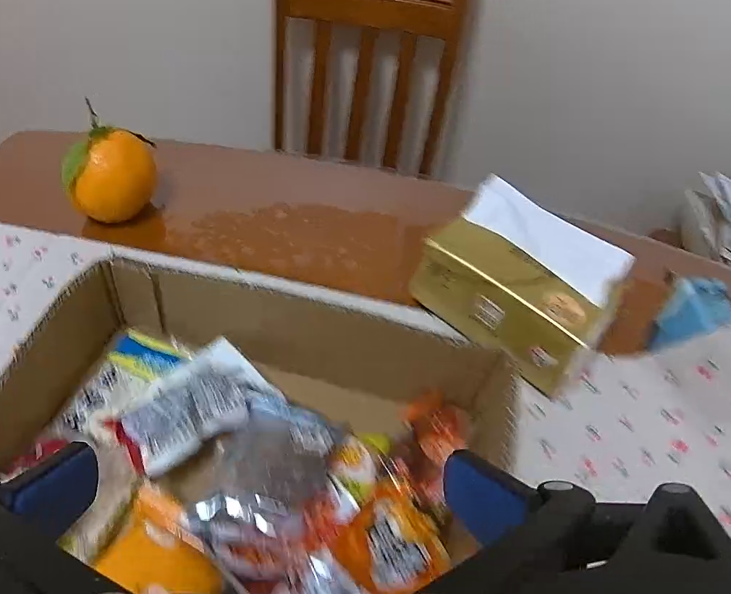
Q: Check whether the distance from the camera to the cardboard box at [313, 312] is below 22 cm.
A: Nope.
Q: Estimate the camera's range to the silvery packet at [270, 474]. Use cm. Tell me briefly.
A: Looks like 23.9 cm.
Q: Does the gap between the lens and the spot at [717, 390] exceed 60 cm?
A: Nope.
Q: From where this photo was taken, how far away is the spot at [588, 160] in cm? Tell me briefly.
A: The camera is 114.3 cm from the spot at [588, 160].
